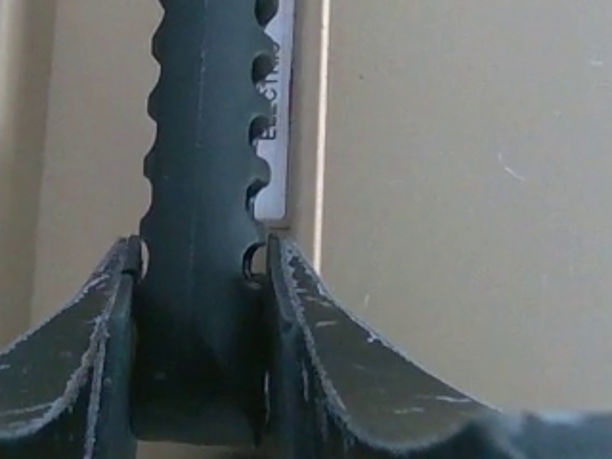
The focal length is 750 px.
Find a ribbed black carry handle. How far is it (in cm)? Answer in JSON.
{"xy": [201, 356], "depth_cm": 11.0}
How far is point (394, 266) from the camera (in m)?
0.143
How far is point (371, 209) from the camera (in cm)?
14.6
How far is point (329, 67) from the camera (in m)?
0.153
